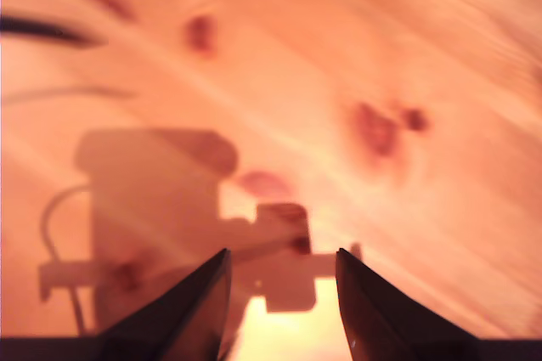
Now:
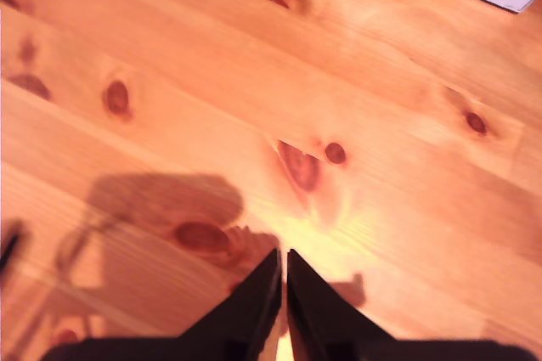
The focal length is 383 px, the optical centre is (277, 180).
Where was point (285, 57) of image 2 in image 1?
[375, 11]
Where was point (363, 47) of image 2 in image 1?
[457, 12]
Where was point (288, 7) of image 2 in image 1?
out of view
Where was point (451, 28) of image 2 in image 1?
out of view
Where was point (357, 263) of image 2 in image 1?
[420, 234]
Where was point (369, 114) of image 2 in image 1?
[454, 83]
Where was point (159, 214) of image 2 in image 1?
[231, 159]
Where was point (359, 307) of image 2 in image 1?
[417, 276]
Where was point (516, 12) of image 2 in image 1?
out of view
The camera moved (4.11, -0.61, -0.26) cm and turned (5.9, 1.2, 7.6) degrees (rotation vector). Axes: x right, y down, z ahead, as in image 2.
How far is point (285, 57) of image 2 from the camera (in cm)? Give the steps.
Match in image 1: (375, 11)
Lens distortion: small
With the camera's turn undone = (375, 11) rotated by (-5.9, -1.2, -7.6) degrees = (343, 46)
Disparity in x = 343 − 285 = 58 px
Pixels from centre = 343 − 277 = 66 px
Depth = (focal length × move right − pixels from centre × move ahead) / disparity = (383 × 4.11 − 66 × (-0.26)) / 58 = (1574.13 − (-17.16)) / 58 = 1591.29 / 58 = 27.4 cm
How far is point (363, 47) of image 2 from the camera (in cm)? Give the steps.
Match in image 1: (457, 12)
Lens distortion: small
With the camera's turn undone = (457, 12) rotated by (-5.9, -1.2, -7.6) degrees = (420, 38)
Disparity in x = 420 − 363 = 57 px
Pixels from centre = 420 − 277 = 143 px
Depth = (focal length × move right − pixels from centre × move ahead) / disparity = (383 × 4.11 − 143 × (-0.26)) / 57 = (1574.13 − (-37.18)) / 57 = 1611.31 / 57 = 28.3 cm
